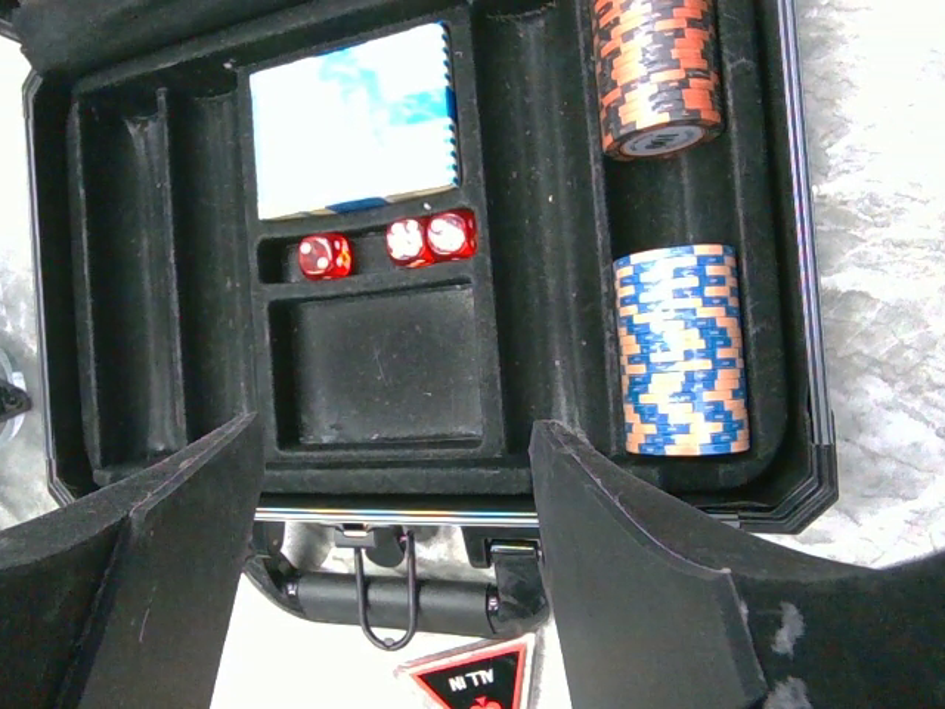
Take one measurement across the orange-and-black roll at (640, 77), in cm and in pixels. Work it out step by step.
Actual size ≈ 3.6 cm
Opposite edges: (600, 81), (714, 70)
Size in pixels = √((714 − 600)² + (81 − 70)²) = 115 px
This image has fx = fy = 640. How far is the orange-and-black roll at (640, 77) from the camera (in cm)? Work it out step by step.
Depth = focal length × actual size / size in pixels = 640 × 3.6 / 115 = 20.0 cm
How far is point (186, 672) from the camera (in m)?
0.103
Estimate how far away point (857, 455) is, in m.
0.227
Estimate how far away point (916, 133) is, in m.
0.219
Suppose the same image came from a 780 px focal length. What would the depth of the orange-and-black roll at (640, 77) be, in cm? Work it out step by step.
Depth = focal length × actual size / size in pixels = 780 × 3.6 / 115 = 24.4 cm
